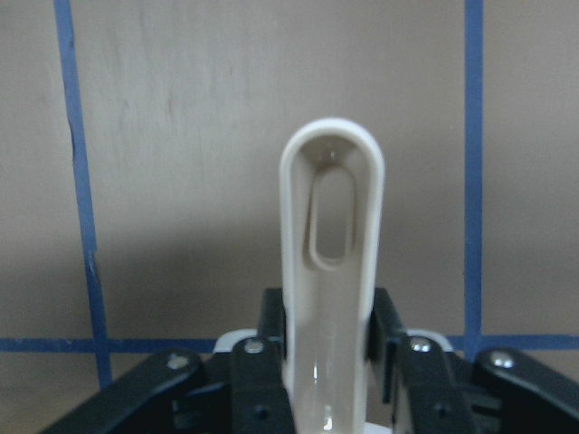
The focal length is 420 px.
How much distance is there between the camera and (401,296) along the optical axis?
0.838 feet

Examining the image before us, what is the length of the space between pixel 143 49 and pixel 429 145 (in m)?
0.19

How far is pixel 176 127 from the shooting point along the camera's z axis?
26.4 cm

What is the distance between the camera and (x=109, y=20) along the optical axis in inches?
10.36

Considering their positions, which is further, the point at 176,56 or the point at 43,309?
the point at 43,309

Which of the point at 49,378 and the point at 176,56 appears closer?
the point at 176,56

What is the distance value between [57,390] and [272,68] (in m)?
0.26

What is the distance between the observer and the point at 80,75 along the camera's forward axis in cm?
26.8

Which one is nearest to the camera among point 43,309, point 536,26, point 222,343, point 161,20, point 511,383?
point 511,383

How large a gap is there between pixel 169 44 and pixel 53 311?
192mm

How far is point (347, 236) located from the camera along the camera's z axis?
0.786 ft

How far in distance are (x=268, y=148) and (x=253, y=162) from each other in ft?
0.04

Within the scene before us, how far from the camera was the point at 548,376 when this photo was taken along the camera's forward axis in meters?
0.10

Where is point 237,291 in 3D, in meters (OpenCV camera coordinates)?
(-0.036, 0.048, 0.267)

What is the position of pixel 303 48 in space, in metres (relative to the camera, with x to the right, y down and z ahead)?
(0.006, -0.101, 0.252)

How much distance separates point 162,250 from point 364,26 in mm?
186

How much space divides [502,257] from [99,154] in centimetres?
25.9

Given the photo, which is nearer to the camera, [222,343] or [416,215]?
[222,343]

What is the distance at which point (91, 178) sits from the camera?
0.896 feet

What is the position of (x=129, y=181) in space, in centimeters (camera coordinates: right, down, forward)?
(-10.6, -2.2, 27.0)

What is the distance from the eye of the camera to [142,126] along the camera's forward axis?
267 mm

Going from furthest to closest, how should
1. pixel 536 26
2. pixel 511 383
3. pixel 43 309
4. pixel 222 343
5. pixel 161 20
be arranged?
pixel 43 309
pixel 161 20
pixel 536 26
pixel 222 343
pixel 511 383

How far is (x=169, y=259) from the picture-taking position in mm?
271
